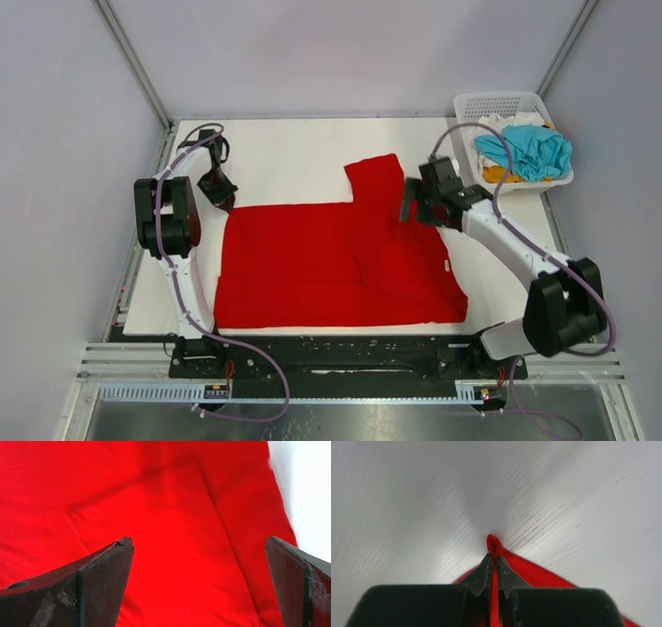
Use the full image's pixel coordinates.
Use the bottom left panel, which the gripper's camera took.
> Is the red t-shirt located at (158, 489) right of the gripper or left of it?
left
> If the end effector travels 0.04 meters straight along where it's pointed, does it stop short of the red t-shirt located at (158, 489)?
yes
